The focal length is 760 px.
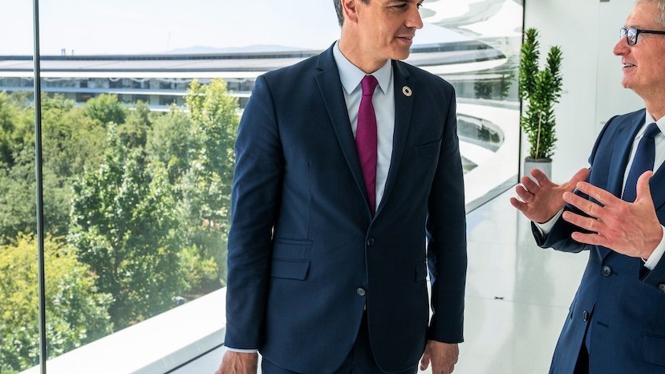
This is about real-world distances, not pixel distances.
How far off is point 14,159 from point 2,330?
0.74 m

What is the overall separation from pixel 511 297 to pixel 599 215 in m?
4.67

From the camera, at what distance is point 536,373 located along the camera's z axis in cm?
433

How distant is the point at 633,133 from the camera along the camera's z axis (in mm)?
1823

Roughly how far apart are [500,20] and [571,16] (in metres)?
1.55

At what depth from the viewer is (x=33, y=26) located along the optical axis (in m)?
3.41

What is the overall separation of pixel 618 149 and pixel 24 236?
262 centimetres

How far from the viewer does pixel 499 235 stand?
8660 millimetres

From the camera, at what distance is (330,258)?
73.3 inches

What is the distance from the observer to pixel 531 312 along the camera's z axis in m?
5.56

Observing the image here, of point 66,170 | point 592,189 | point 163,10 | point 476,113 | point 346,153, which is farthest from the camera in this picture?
point 476,113

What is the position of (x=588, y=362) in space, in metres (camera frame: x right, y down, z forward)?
(0.60, 0.41, 1.76)

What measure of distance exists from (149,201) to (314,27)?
2.55 meters

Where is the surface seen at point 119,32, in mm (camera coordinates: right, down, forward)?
(-1184, -858, 4264)

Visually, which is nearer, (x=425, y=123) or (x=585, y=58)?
(x=425, y=123)

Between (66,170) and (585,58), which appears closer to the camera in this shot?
(66,170)

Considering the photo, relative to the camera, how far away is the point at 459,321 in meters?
2.08

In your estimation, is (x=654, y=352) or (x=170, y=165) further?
(x=170, y=165)

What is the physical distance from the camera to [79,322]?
383 centimetres

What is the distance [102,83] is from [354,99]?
2.48 metres

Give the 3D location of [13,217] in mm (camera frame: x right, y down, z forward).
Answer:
(-1388, 131, 3352)

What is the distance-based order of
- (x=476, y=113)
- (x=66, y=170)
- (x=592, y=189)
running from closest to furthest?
1. (x=592, y=189)
2. (x=66, y=170)
3. (x=476, y=113)

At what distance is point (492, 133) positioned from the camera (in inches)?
499
